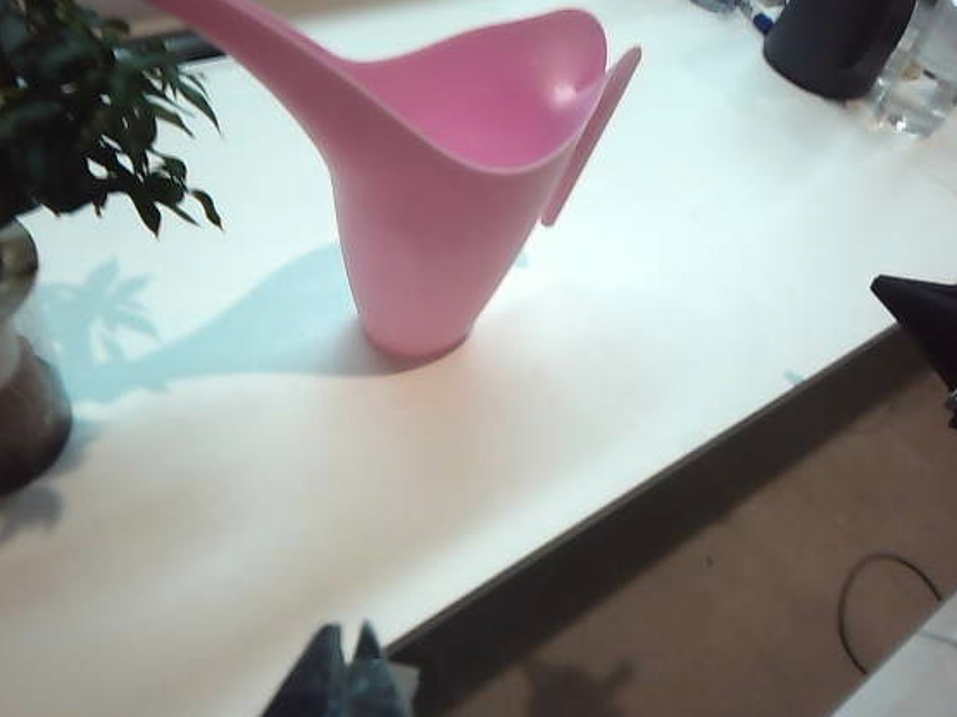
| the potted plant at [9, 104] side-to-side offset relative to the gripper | 12.2 cm to the left. |
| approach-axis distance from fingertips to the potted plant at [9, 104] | 18.5 cm. |
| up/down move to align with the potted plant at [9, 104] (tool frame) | 2.6 cm up. |
